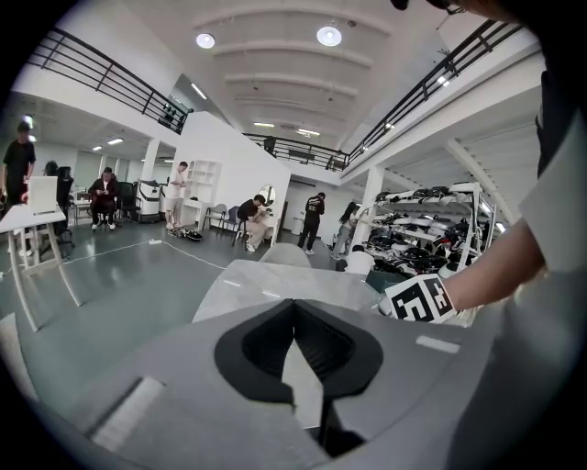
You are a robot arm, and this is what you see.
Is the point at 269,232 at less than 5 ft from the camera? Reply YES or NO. NO.
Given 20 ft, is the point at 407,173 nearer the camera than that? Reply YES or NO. YES.
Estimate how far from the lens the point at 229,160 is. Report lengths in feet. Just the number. 11.5
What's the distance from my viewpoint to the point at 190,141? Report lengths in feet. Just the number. 10.9
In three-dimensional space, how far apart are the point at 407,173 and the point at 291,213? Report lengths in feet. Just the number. 13.6
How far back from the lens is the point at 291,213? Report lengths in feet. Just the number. 18.4
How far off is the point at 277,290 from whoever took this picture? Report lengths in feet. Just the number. 1.7
